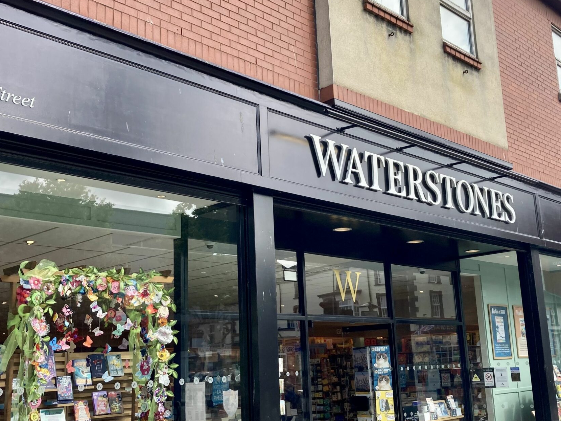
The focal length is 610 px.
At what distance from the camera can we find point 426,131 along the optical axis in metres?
7.11

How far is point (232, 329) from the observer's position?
5.03m

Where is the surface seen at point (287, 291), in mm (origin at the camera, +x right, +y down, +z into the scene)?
(83, 976, 7241)

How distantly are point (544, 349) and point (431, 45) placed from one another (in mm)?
4530

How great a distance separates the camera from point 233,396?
4.98 m

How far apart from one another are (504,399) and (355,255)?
347 centimetres

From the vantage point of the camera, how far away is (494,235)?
789cm

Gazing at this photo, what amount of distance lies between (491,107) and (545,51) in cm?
291

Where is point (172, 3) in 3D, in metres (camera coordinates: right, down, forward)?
(-0.86, -1.65, 4.97)

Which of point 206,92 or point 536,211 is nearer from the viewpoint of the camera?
point 206,92

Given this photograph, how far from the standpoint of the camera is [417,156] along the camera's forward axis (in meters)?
6.92

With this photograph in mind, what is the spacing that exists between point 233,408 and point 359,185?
2.48 metres

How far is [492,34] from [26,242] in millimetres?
7109

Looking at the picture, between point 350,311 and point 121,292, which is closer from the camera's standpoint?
point 121,292

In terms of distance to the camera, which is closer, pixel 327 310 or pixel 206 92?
pixel 206 92

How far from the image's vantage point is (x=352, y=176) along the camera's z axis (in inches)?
237

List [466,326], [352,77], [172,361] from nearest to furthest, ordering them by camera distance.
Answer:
[172,361]
[352,77]
[466,326]

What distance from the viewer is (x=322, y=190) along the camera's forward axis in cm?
566

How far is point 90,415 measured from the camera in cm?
451

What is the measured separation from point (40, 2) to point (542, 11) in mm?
9292

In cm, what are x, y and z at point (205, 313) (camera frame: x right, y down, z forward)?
(-63, 86, 508)

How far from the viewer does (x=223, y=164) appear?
4.90 m

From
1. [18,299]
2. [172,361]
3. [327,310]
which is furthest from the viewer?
[327,310]
